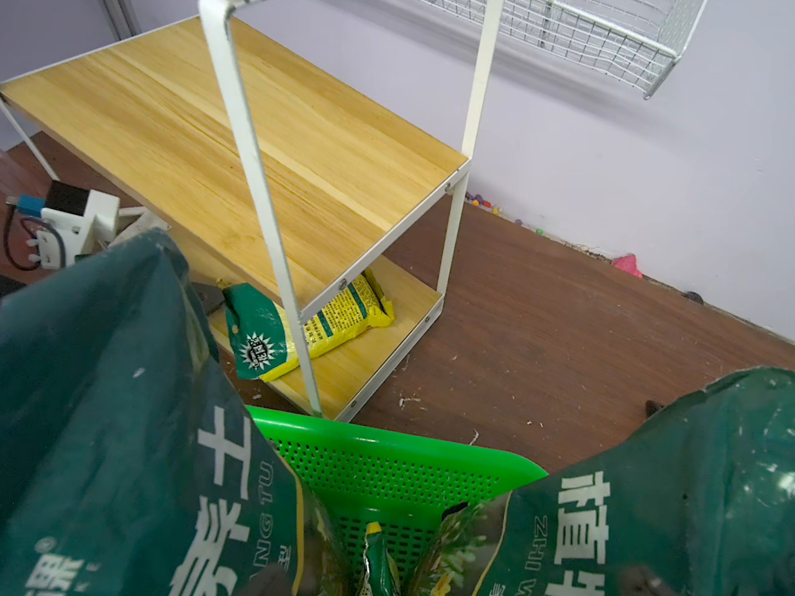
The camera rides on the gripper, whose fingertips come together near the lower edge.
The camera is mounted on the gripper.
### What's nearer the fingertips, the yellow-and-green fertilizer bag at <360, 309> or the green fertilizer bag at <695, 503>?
green fertilizer bag

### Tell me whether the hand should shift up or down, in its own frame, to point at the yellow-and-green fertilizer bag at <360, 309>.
down

